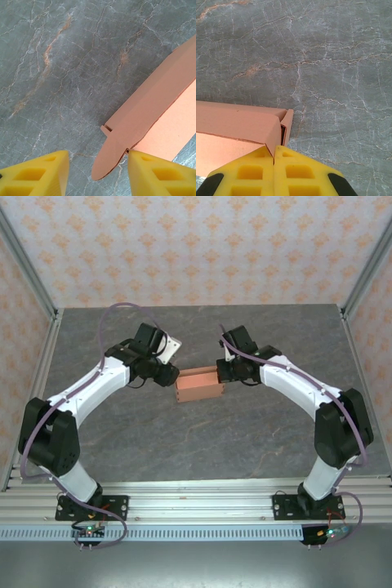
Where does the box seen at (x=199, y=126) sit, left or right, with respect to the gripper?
left
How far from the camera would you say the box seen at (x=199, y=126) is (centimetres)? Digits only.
10.5
